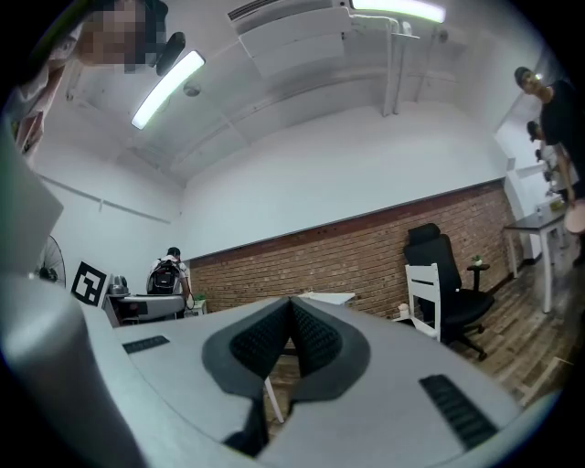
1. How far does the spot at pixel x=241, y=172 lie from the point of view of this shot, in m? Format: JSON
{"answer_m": 1.88}
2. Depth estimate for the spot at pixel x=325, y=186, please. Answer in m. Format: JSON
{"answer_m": 1.44}
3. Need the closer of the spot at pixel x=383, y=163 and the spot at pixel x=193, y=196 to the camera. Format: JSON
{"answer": "spot at pixel x=383, y=163"}
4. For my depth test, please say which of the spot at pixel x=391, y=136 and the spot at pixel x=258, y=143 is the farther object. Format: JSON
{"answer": "spot at pixel x=258, y=143"}
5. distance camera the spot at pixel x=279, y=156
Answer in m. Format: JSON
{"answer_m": 1.72}
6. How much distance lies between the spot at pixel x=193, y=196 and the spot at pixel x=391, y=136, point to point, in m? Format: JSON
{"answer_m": 3.26}
